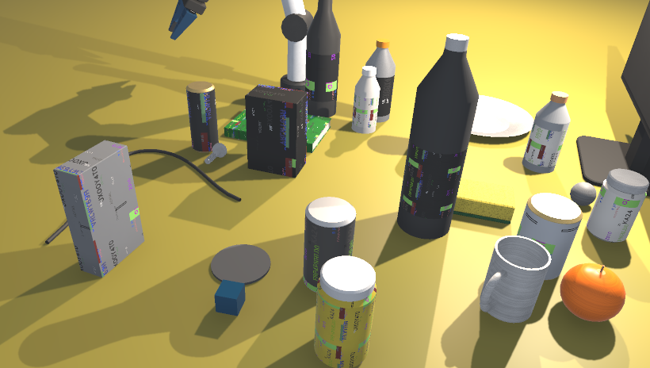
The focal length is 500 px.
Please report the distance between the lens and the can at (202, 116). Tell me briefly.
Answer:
Roughly 96.0 cm from the viewpoint.
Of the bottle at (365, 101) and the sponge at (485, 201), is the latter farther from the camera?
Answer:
no
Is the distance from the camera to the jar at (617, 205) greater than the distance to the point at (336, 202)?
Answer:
yes
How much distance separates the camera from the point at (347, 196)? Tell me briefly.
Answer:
Maybe 89.6 cm.
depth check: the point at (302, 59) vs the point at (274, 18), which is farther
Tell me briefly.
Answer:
It's the point at (274, 18).
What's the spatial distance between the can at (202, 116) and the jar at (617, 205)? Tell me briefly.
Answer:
They're about 73.3 cm apart.
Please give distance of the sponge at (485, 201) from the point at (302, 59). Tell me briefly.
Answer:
Approximately 62.2 cm.
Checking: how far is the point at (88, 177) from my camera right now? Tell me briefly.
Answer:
It's about 62.4 cm away.
